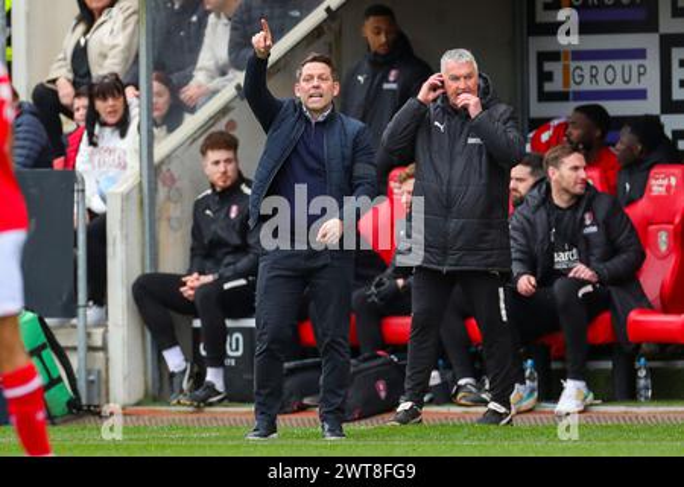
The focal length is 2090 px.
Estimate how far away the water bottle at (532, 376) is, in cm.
1286.7
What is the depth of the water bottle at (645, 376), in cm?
1302.3
